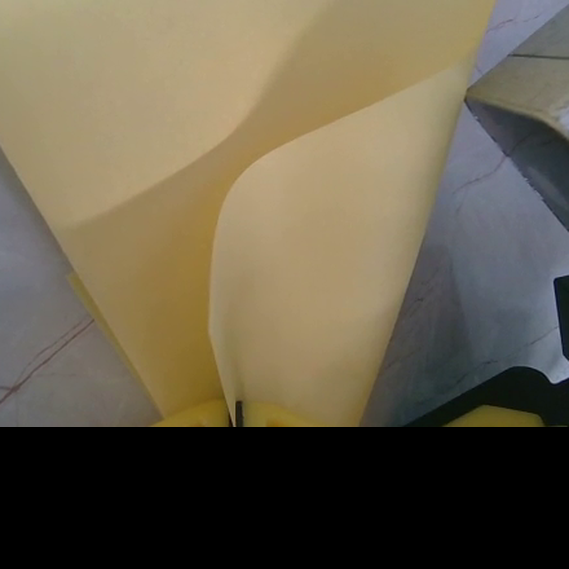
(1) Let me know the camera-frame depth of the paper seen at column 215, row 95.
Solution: 3 inches
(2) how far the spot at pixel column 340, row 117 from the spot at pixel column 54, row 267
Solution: 2 inches
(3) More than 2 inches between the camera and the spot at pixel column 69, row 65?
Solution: Yep
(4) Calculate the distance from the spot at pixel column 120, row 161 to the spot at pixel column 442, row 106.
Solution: 3 inches
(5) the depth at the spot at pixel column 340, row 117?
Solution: 4 inches
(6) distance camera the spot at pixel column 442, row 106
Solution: 5 inches
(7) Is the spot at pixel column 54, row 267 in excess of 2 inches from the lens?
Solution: Yep
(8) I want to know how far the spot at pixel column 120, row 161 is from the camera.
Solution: 3 inches
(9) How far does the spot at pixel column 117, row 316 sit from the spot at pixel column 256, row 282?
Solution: 1 inch
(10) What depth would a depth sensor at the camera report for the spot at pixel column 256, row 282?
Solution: 4 inches
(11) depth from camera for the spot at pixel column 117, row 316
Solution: 3 inches
